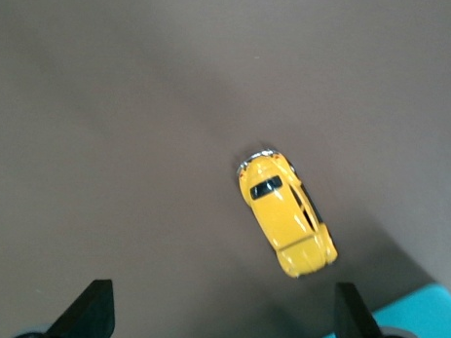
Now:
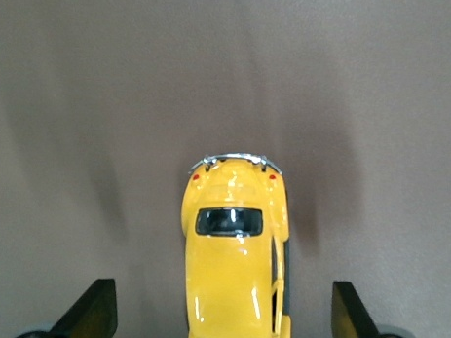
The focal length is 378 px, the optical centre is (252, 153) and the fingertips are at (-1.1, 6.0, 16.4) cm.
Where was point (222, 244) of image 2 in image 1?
[267, 199]
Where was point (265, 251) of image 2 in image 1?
[289, 193]
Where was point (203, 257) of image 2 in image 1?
[262, 210]
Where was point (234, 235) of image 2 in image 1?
[272, 192]
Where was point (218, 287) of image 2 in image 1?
[275, 219]
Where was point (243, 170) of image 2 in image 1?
[262, 161]
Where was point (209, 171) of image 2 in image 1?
[246, 170]
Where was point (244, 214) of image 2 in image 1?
[272, 181]
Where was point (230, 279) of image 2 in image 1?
[278, 212]
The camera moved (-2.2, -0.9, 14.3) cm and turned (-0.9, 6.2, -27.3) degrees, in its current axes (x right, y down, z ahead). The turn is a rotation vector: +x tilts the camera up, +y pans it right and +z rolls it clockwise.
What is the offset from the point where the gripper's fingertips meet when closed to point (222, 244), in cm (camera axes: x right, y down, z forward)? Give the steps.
In image 1: (267, 199)
Lens distortion: small
Corrected for the turn = (267, 199) rotated by (0.9, -6.2, 27.3) degrees = (206, 186)
Shift in y = 186 - 244 = -58 px
Pixels from centre = 186 - 153 = 33 px
Depth = (focal length * move down - pixels from centre * move ahead) / shift = (378 * (-0.9) - 33 * 14.3) / (-58) = (-340.2 - 471.9) / (-58) = -812.1 / (-58) = 14.0 cm
Right of the camera = (x - centre x) * depth / focal length = (222 - 252) * 14.0 / 378 = -1.1 cm
Down from the camera = (y - centre y) * depth / focal length = (244 - 153) * 14.0 / 378 = 3.4 cm
Offset = (right, down, depth) - fingertips = (-1.1, 3.4, 14.0) - (-1.1, 6.0, 16.4) = (0.0, -2.6, -2.4) cm
Is that point where the fingertips would close? no
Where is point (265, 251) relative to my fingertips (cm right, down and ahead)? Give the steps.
In image 1: (289, 193)
Lens distortion: small
Corrected for the turn = (289, 193) rotated by (0.9, -6.2, 27.3) degrees = (229, 190)
Shift in y = 190 - 251 = -61 px
Pixels from centre = 190 - 153 = 37 px
Depth = (focal length * move down - pixels from centre * move ahead) / shift = (378 * (-0.9) - 37 * 14.3) / (-61) = (-340.2 - 529.1) / (-61) = -869.3 / (-61) = 14.3 cm
Right of the camera = (x - centre x) * depth / focal length = (265 - 252) * 14.3 / 378 = 0.5 cm
Down from the camera = (y - centre y) * depth / focal length = (251 - 153) * 14.3 / 378 = 3.7 cm
Offset = (right, down, depth) - fingertips = (0.5, 3.7, 14.3) - (-1.1, 6.0, 16.4) = (1.6, -2.3, -2.1) cm
Is that point where the fingertips would close? no
